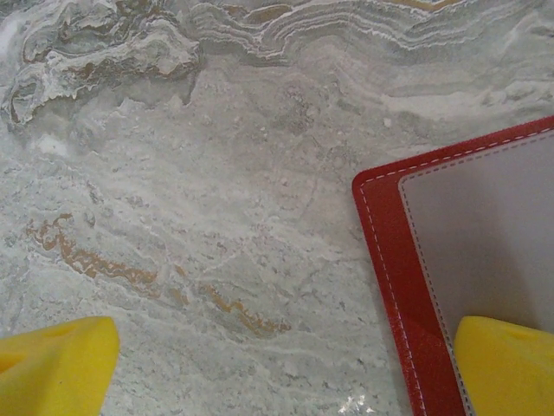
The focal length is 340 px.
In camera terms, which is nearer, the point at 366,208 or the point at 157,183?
the point at 366,208

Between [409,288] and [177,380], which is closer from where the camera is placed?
[409,288]

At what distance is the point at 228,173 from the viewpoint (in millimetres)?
121

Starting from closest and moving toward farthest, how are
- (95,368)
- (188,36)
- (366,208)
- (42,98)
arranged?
(95,368), (366,208), (188,36), (42,98)

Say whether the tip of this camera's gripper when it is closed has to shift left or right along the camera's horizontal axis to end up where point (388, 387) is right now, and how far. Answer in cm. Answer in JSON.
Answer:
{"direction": "right", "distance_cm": 3.1}

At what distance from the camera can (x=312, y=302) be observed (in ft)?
0.364

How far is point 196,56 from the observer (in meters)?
0.126

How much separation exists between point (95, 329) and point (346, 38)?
11.2 cm

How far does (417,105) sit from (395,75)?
12 millimetres

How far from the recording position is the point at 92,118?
14.1 centimetres

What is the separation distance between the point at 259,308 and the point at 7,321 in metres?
0.124

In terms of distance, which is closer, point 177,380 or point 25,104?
point 177,380

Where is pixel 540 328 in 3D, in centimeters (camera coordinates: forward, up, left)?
(9.1, -3.2, -7.1)

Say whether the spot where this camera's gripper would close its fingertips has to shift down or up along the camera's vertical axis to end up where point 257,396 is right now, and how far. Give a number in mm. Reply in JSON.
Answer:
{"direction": "down", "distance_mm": 29}

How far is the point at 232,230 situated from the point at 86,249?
67 millimetres

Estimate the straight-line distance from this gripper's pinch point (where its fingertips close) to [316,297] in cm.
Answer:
2.1

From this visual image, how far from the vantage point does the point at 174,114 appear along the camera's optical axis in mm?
128

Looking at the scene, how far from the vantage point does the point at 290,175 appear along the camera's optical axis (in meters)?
0.114

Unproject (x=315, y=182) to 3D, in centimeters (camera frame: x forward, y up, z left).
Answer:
(11.1, 0.9, -1.1)

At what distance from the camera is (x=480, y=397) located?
0.269 feet

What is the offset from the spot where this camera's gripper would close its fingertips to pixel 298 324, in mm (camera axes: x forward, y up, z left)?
(19, -3, -4)

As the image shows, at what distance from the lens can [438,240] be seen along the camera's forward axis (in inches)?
3.92

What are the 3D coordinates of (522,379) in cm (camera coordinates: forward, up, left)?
(6.8, -3.5, -4.9)

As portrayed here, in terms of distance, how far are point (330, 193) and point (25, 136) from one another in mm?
141

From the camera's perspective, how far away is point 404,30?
0.104 metres

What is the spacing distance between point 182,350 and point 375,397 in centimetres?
6.9

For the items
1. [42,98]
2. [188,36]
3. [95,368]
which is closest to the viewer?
[95,368]
